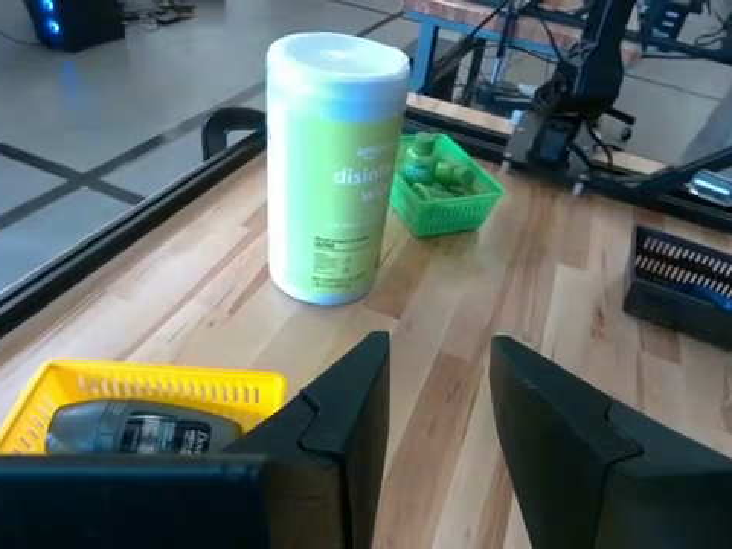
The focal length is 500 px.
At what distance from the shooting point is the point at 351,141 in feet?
1.175

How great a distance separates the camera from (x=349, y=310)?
468 mm

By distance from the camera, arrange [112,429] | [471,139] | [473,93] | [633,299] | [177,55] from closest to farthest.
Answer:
1. [112,429]
2. [633,299]
3. [471,139]
4. [473,93]
5. [177,55]

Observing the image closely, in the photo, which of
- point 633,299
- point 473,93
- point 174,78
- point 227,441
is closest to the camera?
point 227,441

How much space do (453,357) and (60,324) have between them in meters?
0.332

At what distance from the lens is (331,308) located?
0.468m

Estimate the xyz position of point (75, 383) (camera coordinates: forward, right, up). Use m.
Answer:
(0.326, -0.186, -0.070)

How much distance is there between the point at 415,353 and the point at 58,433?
26.5cm

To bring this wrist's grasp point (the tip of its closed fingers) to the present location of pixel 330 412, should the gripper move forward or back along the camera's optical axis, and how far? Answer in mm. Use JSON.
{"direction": "back", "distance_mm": 39}

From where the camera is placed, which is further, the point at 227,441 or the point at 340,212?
the point at 340,212

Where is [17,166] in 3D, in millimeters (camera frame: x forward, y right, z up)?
(2166, -1467, 454)

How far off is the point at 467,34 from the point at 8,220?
178.8 cm

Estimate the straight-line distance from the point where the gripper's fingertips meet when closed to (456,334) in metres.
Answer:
0.358

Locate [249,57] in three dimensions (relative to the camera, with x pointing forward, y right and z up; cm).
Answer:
(355.5, -81.9, 154.0)

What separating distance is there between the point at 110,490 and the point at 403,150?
0.618 meters

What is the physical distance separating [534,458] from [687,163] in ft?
2.387

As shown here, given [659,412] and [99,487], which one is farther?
[659,412]

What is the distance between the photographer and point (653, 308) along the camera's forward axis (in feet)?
1.582

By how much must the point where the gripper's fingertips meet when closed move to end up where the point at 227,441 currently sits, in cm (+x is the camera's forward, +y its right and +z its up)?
(21.9, -10.7, -8.9)

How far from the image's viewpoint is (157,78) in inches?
121.44

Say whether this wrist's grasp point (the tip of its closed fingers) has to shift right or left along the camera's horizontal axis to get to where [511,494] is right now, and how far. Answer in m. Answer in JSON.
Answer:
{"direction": "right", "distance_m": 0.087}

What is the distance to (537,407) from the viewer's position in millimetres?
76

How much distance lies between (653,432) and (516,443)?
2.9 centimetres

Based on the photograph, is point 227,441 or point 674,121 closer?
point 227,441

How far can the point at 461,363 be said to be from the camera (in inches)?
17.01

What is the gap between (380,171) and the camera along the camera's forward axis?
0.388 metres

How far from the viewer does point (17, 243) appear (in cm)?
179.0
